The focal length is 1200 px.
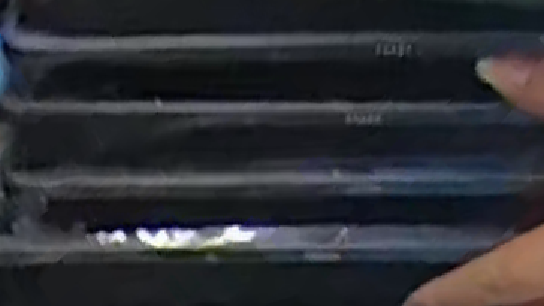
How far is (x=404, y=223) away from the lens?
421mm

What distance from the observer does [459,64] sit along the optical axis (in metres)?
0.387

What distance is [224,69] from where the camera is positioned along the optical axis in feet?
1.281

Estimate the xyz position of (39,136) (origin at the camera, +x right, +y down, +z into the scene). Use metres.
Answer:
(-0.081, -0.006, 0.418)

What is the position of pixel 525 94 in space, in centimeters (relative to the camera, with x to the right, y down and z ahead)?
(8.2, -1.9, 38.7)

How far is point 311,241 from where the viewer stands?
0.428 metres

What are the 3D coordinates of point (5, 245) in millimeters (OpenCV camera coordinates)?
(-94, 33, 429)

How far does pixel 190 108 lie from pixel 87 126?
39mm

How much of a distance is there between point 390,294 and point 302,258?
3.8cm

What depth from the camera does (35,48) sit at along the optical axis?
1.298ft

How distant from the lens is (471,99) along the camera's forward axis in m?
0.394

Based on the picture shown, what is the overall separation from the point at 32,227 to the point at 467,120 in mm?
158

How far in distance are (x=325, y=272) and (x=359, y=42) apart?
10.1 centimetres

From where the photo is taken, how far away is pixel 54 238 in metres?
0.429

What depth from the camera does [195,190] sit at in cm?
42.5

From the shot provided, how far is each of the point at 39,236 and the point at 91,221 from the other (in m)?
0.019

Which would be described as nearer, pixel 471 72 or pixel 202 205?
pixel 471 72

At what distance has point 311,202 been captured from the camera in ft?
1.386

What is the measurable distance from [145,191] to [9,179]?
4.7 cm
